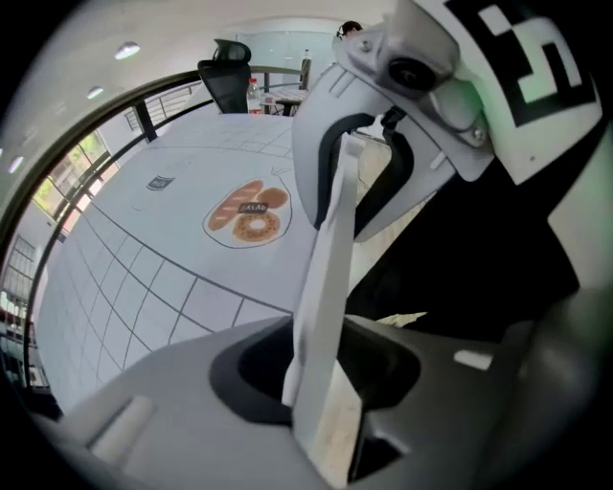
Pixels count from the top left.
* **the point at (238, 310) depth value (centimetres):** 14.2
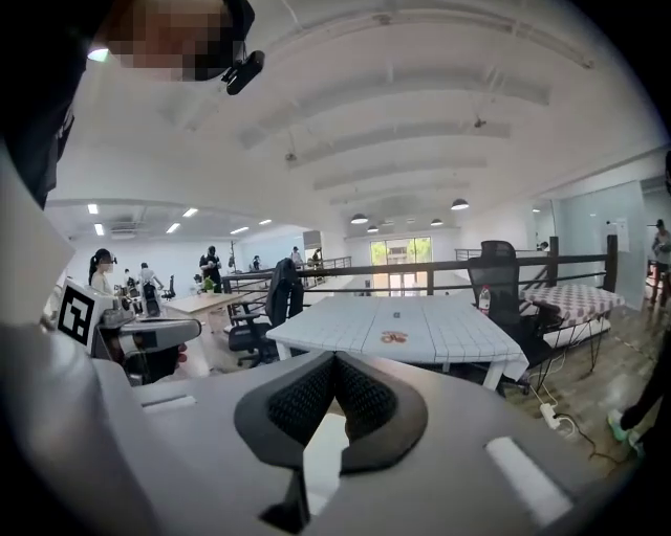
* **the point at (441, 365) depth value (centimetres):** 118.3
